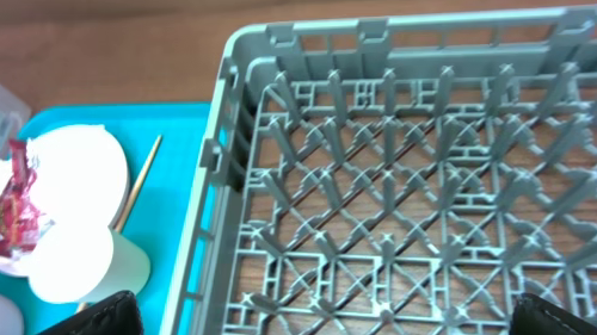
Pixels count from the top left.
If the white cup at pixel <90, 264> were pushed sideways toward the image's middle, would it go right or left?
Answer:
right
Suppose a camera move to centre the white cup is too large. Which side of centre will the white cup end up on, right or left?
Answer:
right
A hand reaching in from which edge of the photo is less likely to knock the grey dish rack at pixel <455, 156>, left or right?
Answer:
left
